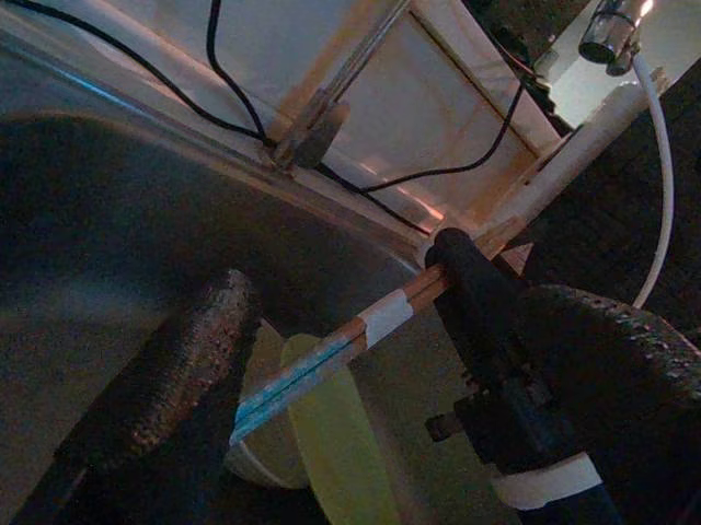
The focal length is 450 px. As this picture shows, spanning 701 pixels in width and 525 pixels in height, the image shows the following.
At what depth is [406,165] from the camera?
57.4 cm

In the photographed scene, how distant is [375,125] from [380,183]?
0.083 meters

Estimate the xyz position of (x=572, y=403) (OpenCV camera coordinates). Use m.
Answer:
(0.041, 0.027, 0.082)

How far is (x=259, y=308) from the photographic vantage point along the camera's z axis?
0.096 meters

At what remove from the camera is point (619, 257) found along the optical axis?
1.608 ft

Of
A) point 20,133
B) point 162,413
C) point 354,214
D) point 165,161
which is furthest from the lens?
point 354,214

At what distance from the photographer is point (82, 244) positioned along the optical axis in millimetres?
336

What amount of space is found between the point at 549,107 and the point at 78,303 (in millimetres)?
606

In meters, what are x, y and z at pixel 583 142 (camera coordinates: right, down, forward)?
(0.293, -0.148, 0.555)

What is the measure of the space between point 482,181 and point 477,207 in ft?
0.140

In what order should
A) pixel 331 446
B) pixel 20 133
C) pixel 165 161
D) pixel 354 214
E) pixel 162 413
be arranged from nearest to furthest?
1. pixel 162 413
2. pixel 20 133
3. pixel 165 161
4. pixel 331 446
5. pixel 354 214

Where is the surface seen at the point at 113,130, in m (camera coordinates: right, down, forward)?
(-0.160, -0.087, 0.299)

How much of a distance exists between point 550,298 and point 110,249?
0.352 meters

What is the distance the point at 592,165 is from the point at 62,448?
1.946 feet

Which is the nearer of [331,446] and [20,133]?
[20,133]

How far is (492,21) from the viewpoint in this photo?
0.516m

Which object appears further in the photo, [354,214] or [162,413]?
[354,214]

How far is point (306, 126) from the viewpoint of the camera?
0.411 m

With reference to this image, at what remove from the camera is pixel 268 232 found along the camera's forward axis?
429 millimetres

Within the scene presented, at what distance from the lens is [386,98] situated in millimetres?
489

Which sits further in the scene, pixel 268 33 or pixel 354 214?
pixel 354 214

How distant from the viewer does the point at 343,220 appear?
46.9 cm

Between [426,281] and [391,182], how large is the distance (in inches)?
14.96
